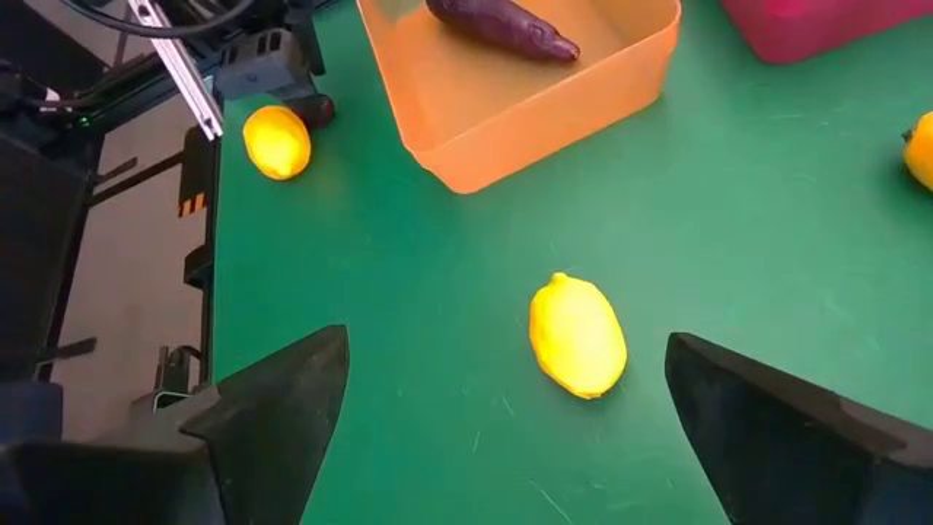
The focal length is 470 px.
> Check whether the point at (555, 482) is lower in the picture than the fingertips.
Yes.
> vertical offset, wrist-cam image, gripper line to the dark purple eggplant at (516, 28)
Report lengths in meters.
Nudge it 0.100m up.
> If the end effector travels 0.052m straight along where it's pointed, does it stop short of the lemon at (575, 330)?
yes
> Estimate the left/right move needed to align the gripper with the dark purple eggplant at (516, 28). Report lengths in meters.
Estimate: 0.026m right.
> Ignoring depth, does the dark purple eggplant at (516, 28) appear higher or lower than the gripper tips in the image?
In the image, the dark purple eggplant at (516, 28) appears higher than the gripper tips.
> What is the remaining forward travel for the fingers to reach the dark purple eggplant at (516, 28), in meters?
0.315m forward.
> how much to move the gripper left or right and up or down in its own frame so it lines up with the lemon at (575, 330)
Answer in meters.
Shift 0.044m right and 0.062m down.
